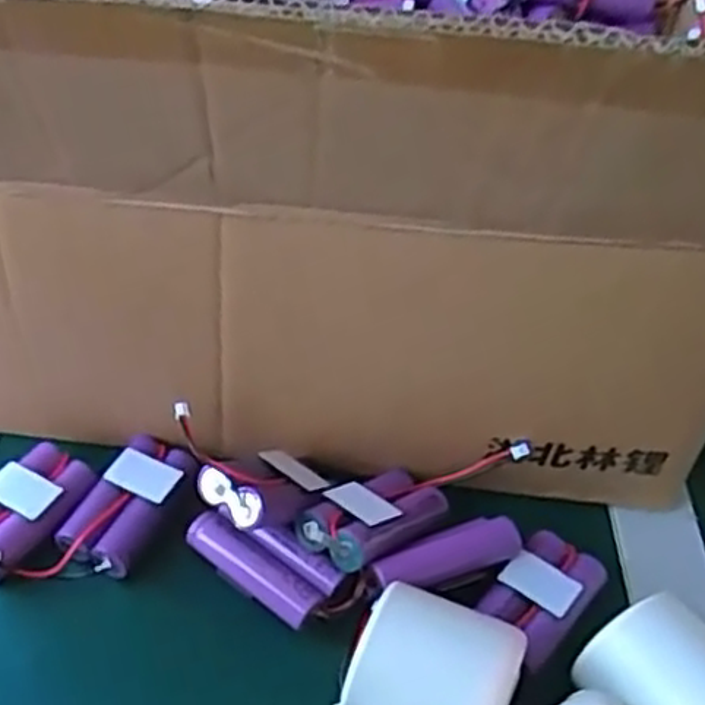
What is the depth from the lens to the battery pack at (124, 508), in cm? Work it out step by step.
Opposite edges: (178, 449), (86, 570)
Physical size parallel to the image plane ≈ 6.8 cm
Size in the image = √((178 - 86)² + (570 - 449)²) = 152 px
Focal length ≈ 940 px
Depth = focal length × physical size / size in the image = 940 × 6.8 / 152 = 42.1 cm
